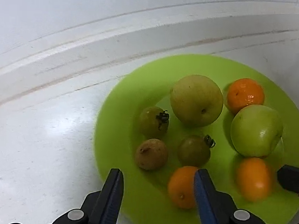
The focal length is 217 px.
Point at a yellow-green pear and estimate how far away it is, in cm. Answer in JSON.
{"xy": [196, 100], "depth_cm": 18.6}
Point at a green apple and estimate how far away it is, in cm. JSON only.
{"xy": [257, 130], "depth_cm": 16.4}
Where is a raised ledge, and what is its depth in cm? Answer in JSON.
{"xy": [126, 36], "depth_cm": 25.9}
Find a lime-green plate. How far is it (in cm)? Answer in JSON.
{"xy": [122, 106], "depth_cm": 21.3}
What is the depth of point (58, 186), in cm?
18.0
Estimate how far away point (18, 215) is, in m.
0.159
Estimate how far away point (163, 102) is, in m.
0.233
